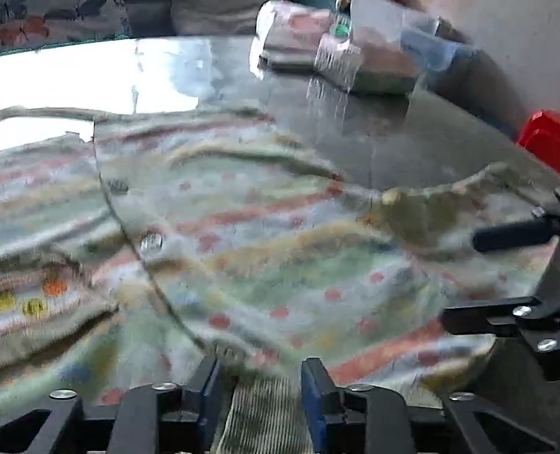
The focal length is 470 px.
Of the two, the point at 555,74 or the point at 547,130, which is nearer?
the point at 547,130

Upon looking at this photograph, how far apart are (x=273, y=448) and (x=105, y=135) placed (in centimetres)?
29.2

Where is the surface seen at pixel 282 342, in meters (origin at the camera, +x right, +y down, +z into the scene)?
(0.001, 0.054, 0.214)

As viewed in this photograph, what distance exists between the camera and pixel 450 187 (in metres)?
0.388

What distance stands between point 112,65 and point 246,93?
0.565 feet

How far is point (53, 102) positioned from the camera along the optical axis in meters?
0.406

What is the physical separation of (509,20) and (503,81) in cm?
27.2

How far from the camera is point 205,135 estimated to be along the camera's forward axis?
38.6cm

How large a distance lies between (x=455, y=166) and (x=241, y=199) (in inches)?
10.35

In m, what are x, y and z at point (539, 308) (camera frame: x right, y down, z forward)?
(0.126, 0.037, 0.196)

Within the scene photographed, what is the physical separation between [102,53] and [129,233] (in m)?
0.399

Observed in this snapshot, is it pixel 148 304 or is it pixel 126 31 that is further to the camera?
pixel 126 31

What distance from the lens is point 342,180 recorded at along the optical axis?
35.4 centimetres

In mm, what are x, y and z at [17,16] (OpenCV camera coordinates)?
(-1028, -860, 1492)

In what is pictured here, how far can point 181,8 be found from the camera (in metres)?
1.978

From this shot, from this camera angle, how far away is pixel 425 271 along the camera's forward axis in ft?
0.935

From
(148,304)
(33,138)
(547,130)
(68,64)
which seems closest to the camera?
(148,304)

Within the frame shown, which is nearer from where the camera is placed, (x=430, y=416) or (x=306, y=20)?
(x=430, y=416)

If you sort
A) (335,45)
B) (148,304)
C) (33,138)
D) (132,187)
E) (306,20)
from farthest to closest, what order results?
(306,20) → (335,45) → (33,138) → (132,187) → (148,304)

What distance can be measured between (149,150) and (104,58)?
26.6 centimetres

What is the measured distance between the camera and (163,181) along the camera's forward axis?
321 mm

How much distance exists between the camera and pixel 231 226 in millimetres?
289

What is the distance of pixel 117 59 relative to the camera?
53.9 cm
